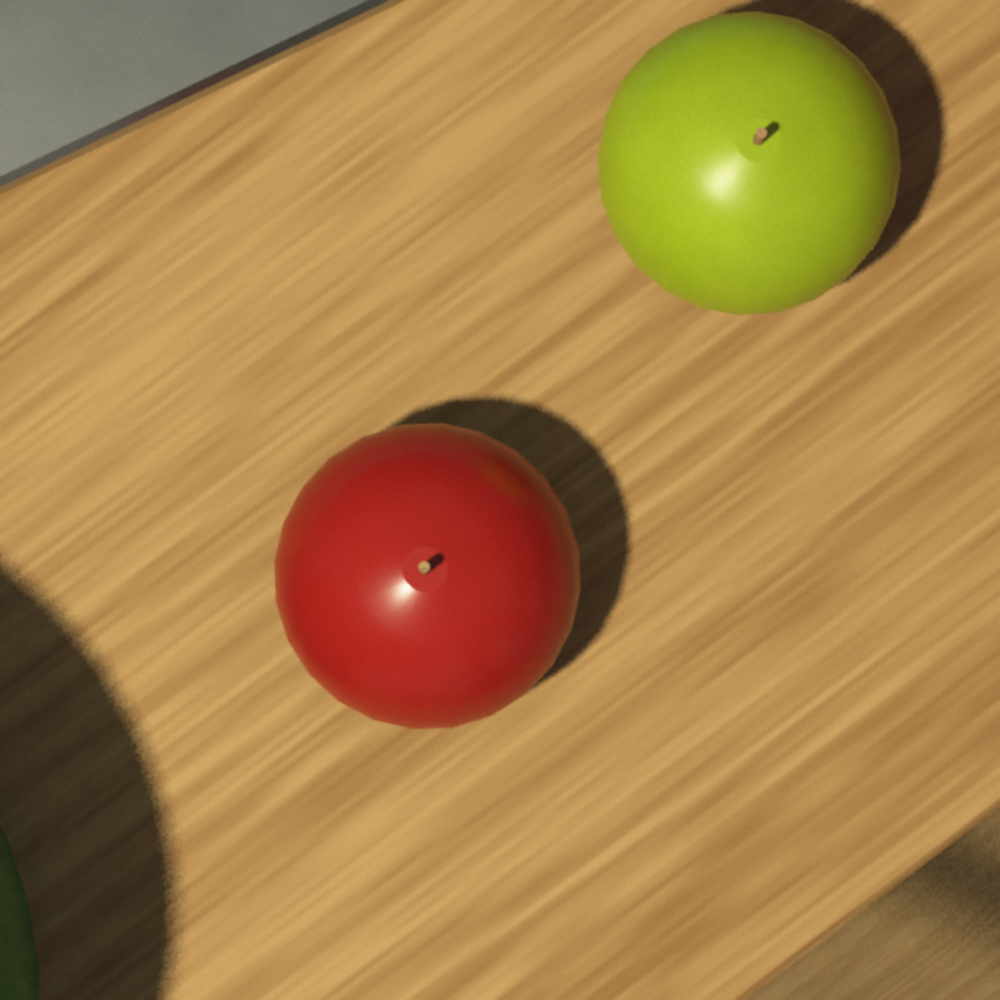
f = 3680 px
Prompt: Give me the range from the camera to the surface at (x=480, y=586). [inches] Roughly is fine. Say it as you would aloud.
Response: Thirty-three inches

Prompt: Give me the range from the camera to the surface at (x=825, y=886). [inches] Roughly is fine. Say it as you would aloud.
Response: Thirty-five inches

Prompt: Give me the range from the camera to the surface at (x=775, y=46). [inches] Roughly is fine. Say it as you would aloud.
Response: Thirty-four inches

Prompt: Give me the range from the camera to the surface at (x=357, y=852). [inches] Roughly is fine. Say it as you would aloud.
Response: Thirty-five inches

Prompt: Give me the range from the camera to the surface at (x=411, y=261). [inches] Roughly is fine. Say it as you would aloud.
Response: Thirty-six inches

